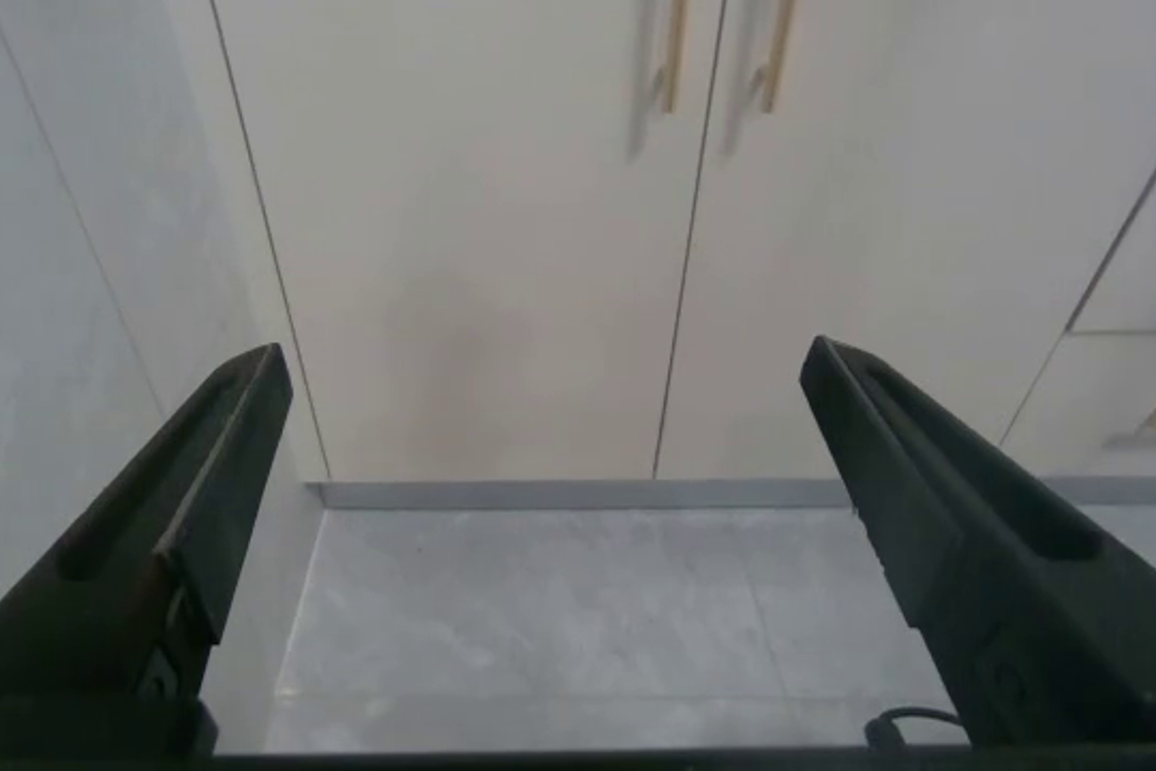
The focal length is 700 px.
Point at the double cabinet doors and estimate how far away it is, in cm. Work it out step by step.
Pixel: (675, 236)
Edges: (272, 240), (1109, 240)
Size in the image = 1109 - 272 = 837 px
Real size: about 79.6 cm
Depth = focal length * real size / size in the image = 700 * 79.6 / 837 = 66.6 cm
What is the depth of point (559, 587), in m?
0.86
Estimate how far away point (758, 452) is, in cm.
82.5
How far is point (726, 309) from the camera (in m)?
0.70
